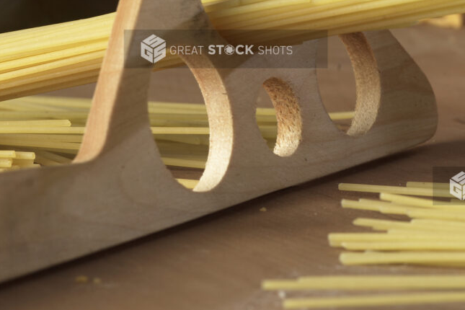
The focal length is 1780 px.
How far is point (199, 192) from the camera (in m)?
0.50
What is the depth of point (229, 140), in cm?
50.4
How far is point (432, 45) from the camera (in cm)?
68.5
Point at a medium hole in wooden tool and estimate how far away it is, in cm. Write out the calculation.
Pixel: (192, 124)
Opposite edges: (184, 61), (202, 190)
Apparent size = sqrt((202 - 184)^2 + (190 - 61)^2) = 130 px
True size: about 3.9 cm
Depth = focal length * true size / apparent size = 1780 * 3.9 / 130 = 53.4 cm
